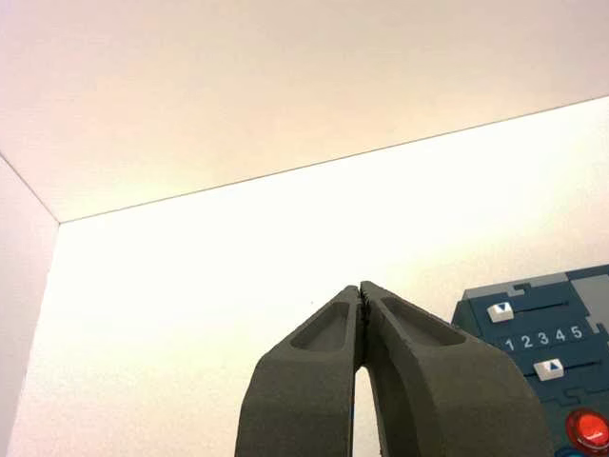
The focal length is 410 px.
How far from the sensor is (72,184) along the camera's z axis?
601 millimetres

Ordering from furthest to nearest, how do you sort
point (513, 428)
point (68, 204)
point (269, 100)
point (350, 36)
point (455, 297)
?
point (68, 204), point (269, 100), point (350, 36), point (455, 297), point (513, 428)

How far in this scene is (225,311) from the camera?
507mm

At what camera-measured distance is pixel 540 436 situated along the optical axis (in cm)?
6.6

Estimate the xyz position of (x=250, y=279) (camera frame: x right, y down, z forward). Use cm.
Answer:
(-6.7, 6.5, 53.1)

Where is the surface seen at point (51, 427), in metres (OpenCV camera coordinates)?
(-0.266, 0.210, 0.448)

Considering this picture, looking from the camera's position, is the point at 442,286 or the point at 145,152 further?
the point at 145,152

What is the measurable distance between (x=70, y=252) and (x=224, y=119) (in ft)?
0.950

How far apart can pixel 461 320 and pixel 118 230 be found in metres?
0.491

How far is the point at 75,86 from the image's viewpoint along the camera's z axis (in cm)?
50.6

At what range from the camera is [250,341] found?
476mm

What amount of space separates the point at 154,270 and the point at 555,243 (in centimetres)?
52.0

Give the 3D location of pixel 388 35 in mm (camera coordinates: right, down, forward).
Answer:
(109, -249, 526)

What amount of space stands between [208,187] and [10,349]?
319mm

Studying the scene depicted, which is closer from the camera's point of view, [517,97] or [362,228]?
[362,228]

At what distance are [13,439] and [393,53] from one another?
24.74 inches

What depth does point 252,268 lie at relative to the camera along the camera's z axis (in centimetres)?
54.2

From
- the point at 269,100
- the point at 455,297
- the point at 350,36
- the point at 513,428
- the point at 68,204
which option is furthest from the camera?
the point at 68,204

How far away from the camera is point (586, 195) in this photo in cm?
53.7

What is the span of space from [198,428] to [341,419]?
16.15 inches

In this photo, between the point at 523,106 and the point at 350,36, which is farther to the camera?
the point at 523,106

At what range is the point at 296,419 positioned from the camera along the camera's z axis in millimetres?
69

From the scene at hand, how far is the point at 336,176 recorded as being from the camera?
627 millimetres
